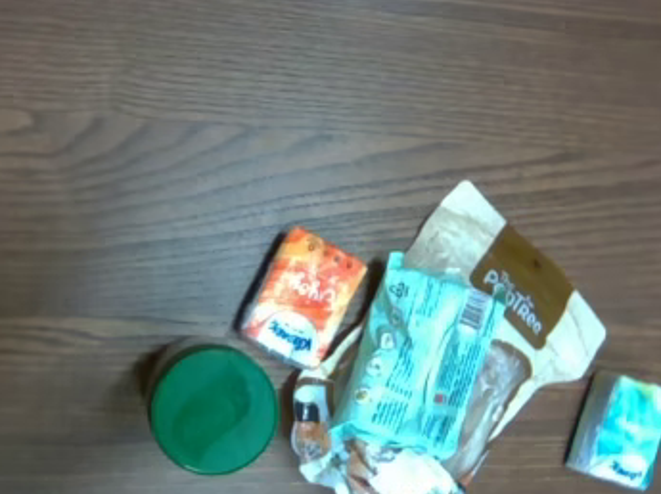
the teal packet at (432, 320) physical width (cm): 7.2
the teal packet at (432, 320) size along longest axis (cm): 11.1
depth of the teal packet at (432, 320) (cm): 38.0
